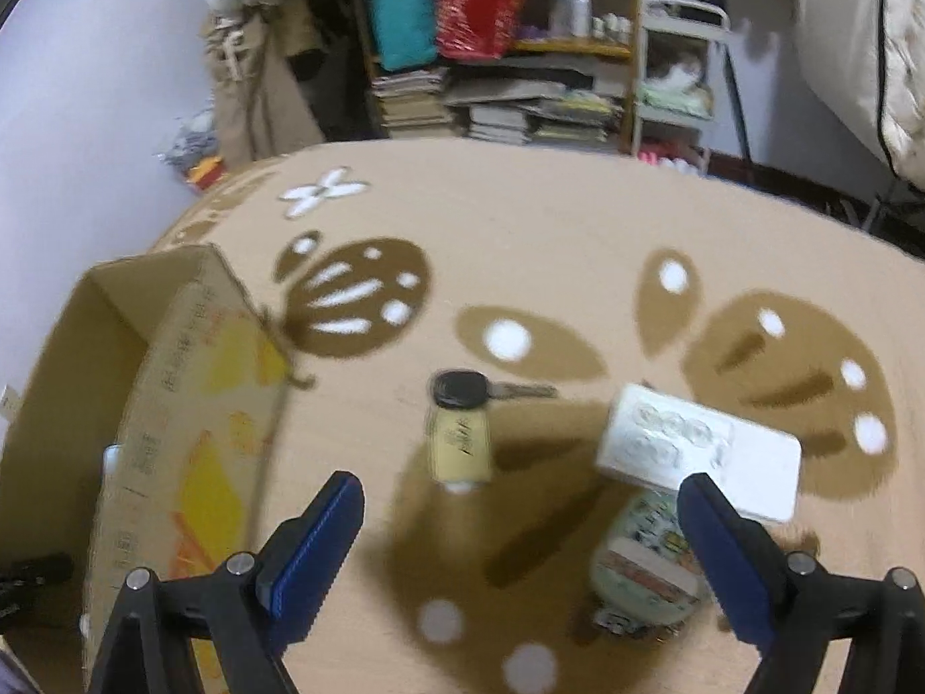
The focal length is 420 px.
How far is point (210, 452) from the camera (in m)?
0.155
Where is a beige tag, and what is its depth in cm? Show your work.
Position in the image: (457, 447)
Opposite edges: (430, 446), (490, 444)
Apparent size = √((490 - 430)² + (446 - 444)²) = 60 px
Actual size ≈ 3.1 cm
Depth = focal length × actual size / apparent size = 420 × 3.1 / 60 = 21.7 cm
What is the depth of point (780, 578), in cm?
6.1
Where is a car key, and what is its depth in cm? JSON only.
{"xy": [464, 388], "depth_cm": 22.2}
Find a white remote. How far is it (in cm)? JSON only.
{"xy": [703, 454], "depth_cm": 18.8}
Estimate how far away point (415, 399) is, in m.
0.226
